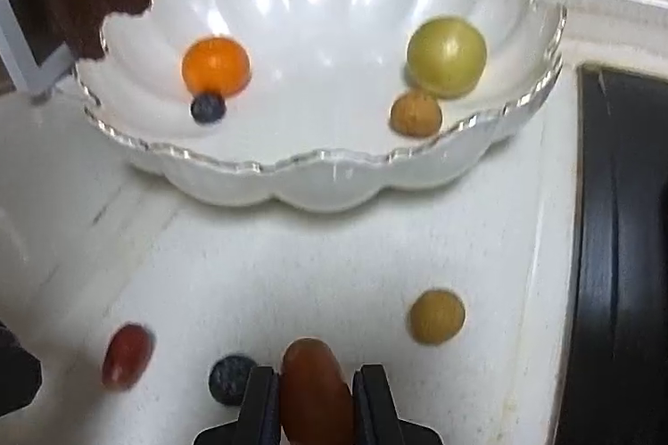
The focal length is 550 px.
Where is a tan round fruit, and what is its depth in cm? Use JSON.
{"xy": [435, 317], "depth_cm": 21.1}
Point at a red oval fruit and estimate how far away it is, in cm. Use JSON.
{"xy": [126, 355], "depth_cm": 22.0}
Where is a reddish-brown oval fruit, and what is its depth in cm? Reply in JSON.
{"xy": [315, 408], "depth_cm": 11.5}
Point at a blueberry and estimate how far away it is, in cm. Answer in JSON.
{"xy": [230, 379], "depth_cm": 20.8}
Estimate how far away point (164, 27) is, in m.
0.360
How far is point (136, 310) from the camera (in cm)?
25.3
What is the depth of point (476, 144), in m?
0.224
